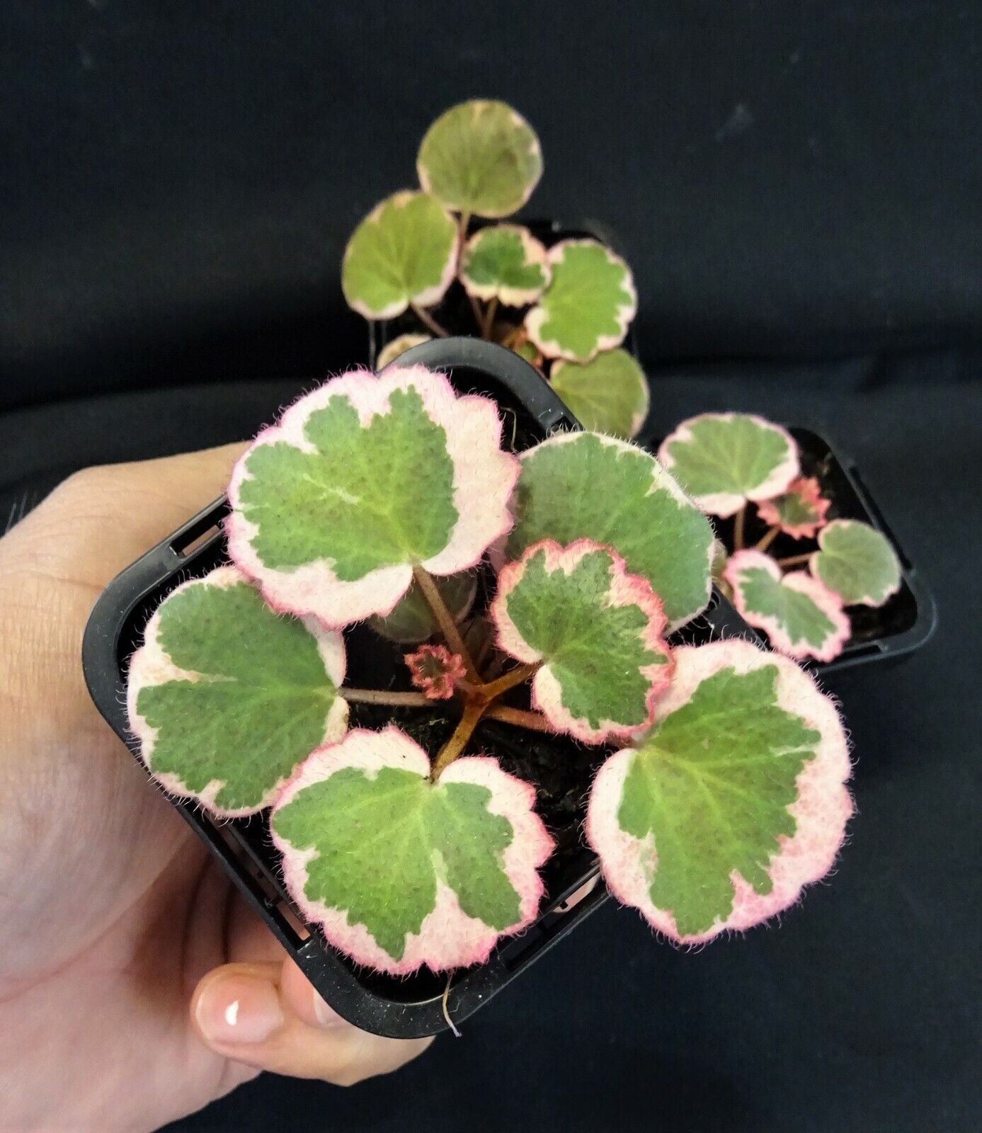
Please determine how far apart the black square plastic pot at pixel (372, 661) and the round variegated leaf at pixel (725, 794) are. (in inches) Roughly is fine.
About 2in, straight-line.
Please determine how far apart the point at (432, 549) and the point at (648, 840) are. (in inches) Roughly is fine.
About 2in, straight-line.
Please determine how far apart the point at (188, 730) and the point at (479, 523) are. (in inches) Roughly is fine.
About 2in, straight-line.
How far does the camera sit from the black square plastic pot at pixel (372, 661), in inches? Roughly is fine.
I'd estimate 8in.
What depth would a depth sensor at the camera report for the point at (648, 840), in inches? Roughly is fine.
Close to 7in.
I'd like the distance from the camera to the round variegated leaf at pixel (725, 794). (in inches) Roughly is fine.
Around 7in.
